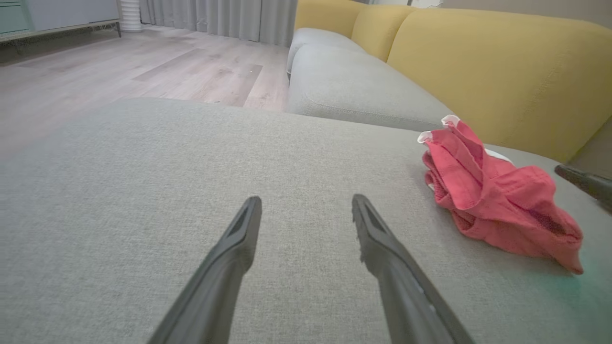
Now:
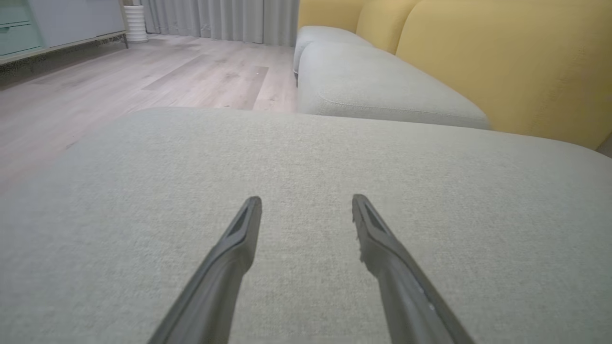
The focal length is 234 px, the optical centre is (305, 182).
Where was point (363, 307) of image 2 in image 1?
[315, 291]
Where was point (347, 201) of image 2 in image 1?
[312, 195]
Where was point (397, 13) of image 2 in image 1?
[390, 22]
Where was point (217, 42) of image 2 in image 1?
[213, 37]
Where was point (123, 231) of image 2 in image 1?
[94, 211]
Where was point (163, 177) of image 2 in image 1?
[139, 164]
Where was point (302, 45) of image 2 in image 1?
[296, 46]
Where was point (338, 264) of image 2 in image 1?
[297, 252]
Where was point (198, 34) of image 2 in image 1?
[193, 28]
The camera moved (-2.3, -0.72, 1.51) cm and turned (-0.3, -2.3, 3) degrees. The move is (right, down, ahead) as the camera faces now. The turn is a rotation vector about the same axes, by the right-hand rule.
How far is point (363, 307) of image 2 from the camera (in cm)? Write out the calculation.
Same point in image 1: (315, 291)
Lens distortion: small
Without the rotation = (315, 291) rotated by (0.3, 2.3, -3) degrees = (330, 289)
Disparity in x = 330 - 363 = -33 px
Pixels from centre = 330 - 305 = 25 px
Depth = (focal length * move right - pixels from centre * move ahead) / disparity = (234 * (-2.3) - 25 * 1.51) / (-33) = (-538.2 - 37.75) / (-33) = -575.95 / (-33) = 17.5 cm
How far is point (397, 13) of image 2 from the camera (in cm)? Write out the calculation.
Same point in image 1: (390, 22)
Lens distortion: small
Without the rotation = (390, 22) rotated by (0.3, 2.3, -3) degrees = (392, 13)
Disparity in x = 392 - 397 = -5 px, too small to triangulate
Depth: about 149.4 cm
